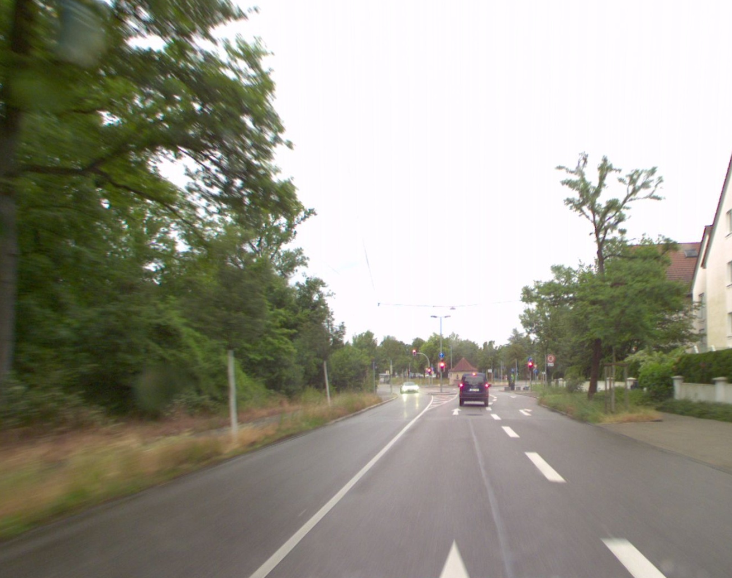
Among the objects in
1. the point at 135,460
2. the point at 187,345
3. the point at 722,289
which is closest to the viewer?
the point at 135,460

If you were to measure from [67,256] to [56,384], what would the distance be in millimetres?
4677

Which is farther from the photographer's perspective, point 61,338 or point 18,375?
point 61,338

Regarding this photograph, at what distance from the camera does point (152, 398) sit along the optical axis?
2018 centimetres

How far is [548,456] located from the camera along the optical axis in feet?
31.6

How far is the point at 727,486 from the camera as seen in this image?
6510mm

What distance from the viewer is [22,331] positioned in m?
18.3

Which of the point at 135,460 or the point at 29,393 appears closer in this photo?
the point at 135,460

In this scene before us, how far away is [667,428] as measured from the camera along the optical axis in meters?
14.0

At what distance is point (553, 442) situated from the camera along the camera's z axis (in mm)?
11473

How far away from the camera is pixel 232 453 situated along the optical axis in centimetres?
1194

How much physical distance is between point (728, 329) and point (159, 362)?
89.9 ft

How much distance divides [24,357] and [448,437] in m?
12.4

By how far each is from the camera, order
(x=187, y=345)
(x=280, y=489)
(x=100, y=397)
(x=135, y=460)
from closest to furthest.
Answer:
(x=280, y=489) < (x=135, y=460) < (x=100, y=397) < (x=187, y=345)

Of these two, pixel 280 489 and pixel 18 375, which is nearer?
pixel 280 489

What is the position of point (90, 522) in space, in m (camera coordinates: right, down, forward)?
(-3.15, 2.72, 6.57)

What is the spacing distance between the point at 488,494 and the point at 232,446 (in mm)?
7941

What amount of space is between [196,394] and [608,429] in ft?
53.7

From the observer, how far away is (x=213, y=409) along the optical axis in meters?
23.4

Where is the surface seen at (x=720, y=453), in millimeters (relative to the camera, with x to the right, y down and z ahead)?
(6929, 3113, 9286)

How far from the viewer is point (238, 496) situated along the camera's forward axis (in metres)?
7.28

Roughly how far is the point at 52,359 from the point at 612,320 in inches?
740

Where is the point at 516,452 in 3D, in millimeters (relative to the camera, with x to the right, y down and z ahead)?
(3018, 3201, 10165)
